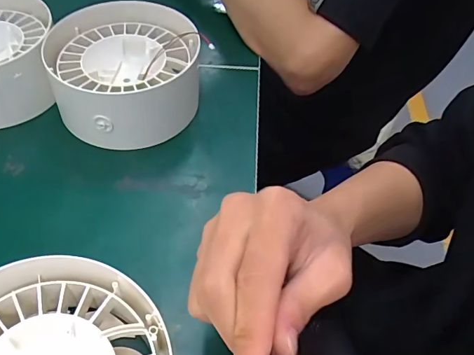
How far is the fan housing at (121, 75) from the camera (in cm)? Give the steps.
Endpoints: (41, 56), (199, 56)
True size ≈ 15.1 cm
Apparent size = 199 - 41 = 158 px
Focal length ≈ 410 px
Distance = focal length × true size / apparent size = 410 × 15.1 / 158 = 39.2 cm
